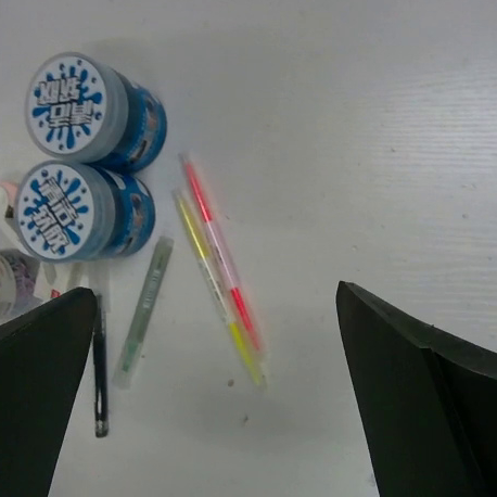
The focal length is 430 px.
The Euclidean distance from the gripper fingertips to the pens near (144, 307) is 0.175 m.
